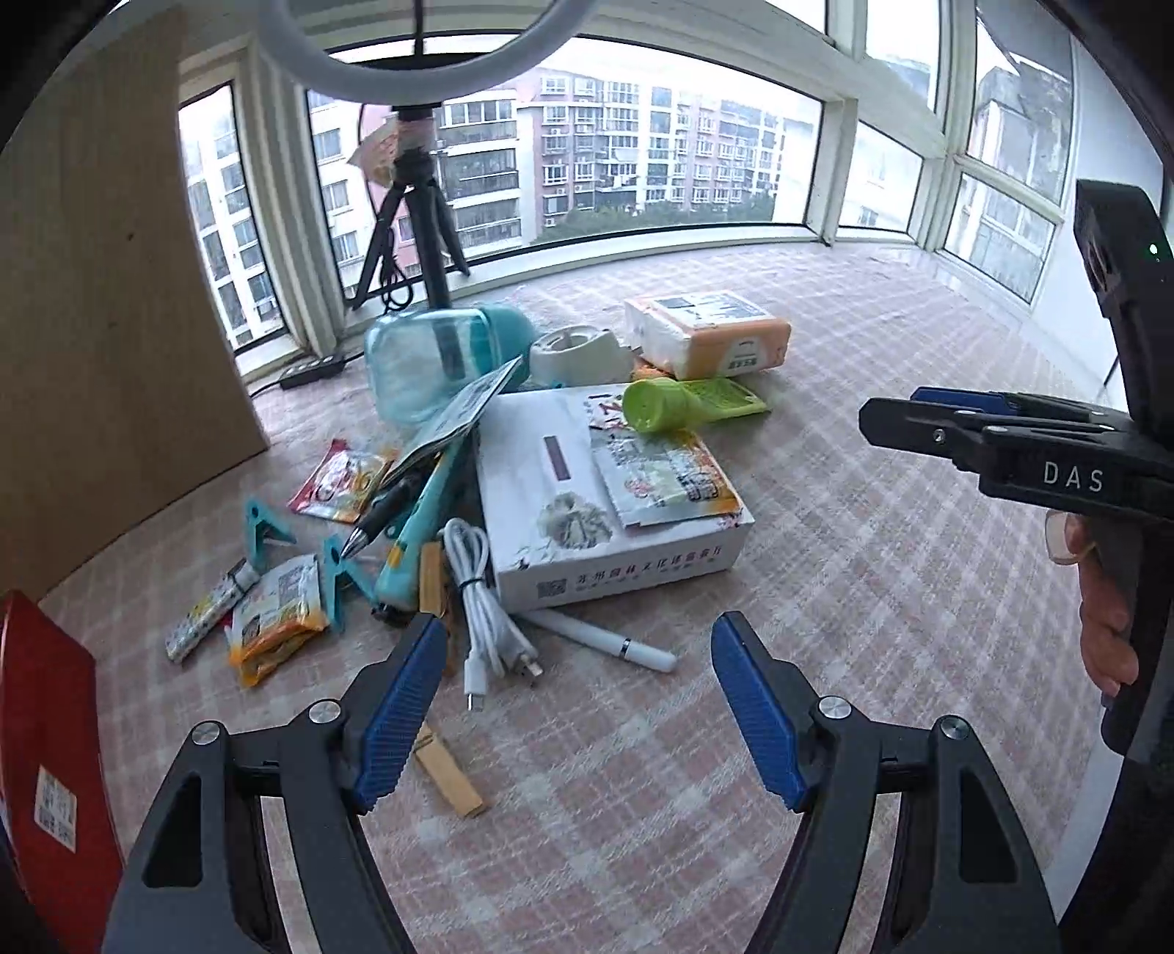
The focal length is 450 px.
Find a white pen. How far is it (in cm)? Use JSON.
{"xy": [610, 643], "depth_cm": 18.9}
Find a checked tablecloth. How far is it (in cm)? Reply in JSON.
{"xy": [844, 558], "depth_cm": 22.3}
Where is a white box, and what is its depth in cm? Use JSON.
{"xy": [603, 507], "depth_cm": 19.5}
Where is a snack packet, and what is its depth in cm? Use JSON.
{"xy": [661, 469], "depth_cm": 20.8}
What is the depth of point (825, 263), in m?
0.60
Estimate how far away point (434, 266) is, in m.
0.29
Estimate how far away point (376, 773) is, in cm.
6.2
